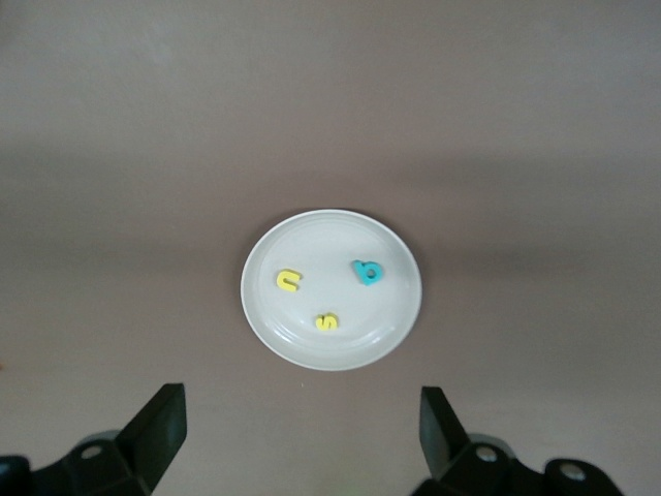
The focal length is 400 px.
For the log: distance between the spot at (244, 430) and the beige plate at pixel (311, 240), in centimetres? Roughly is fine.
30 cm
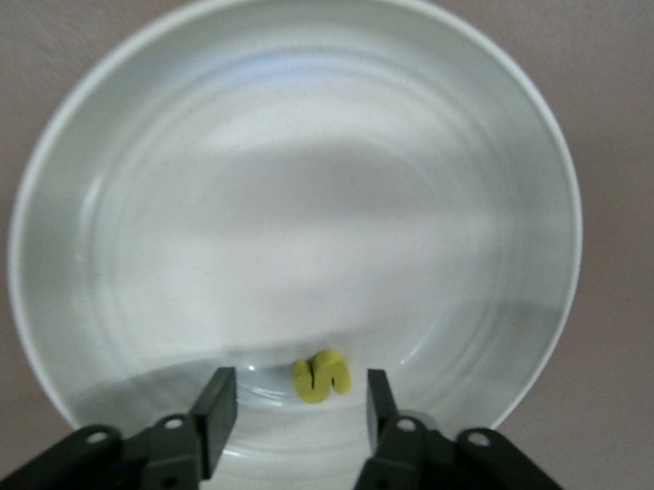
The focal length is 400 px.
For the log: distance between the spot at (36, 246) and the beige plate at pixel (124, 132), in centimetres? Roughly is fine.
4 cm
